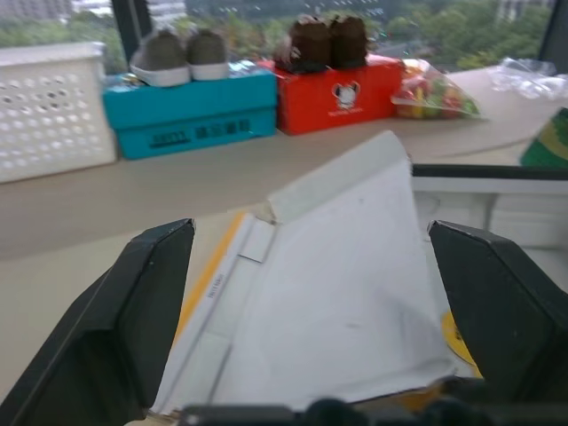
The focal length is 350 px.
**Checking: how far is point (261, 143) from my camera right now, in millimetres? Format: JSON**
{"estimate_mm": 477}

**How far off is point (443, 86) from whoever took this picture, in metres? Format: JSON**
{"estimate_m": 0.499}

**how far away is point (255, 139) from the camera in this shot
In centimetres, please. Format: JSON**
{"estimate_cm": 48.7}

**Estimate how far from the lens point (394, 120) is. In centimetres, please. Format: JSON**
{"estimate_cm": 52.3}

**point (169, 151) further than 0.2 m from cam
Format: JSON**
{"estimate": true}

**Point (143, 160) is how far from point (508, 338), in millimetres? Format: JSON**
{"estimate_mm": 449}

